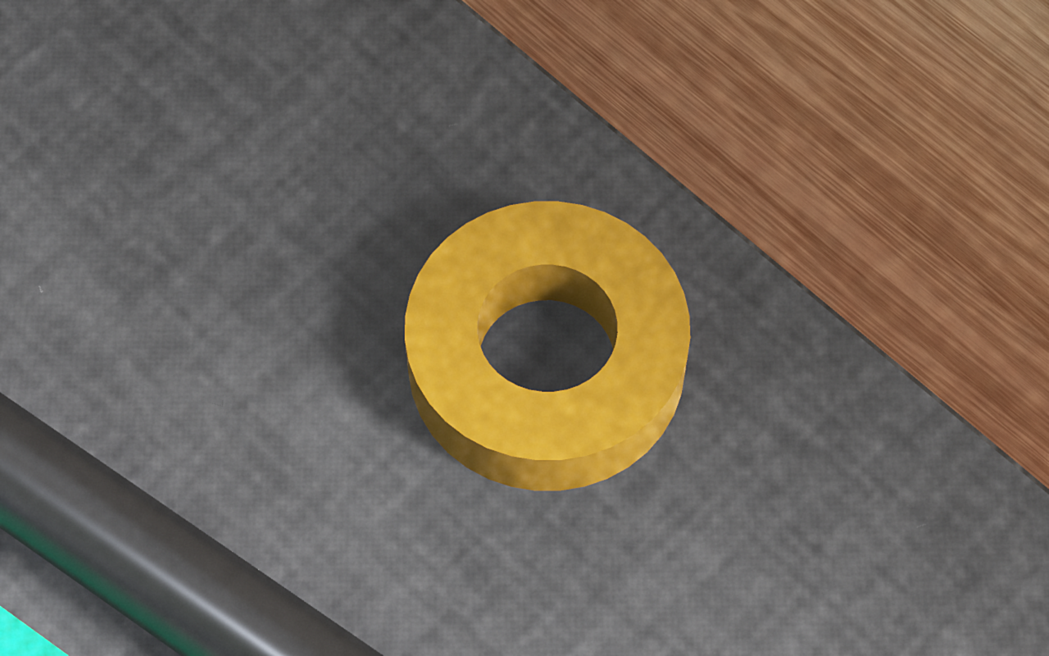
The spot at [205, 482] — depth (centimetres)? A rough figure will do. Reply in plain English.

Measured from the camera, the spot at [205, 482] is 53 cm away.

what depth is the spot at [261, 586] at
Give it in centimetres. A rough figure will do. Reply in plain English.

The spot at [261, 586] is at a depth of 50 cm.

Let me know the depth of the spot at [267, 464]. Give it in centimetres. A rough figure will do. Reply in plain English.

From the lens, the spot at [267, 464] is about 53 cm away.

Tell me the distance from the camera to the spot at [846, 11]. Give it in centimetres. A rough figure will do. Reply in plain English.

The spot at [846, 11] lies at roughly 61 cm from the camera.

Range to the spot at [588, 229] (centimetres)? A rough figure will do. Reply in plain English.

The distance from the camera to the spot at [588, 229] comes out to 54 cm.

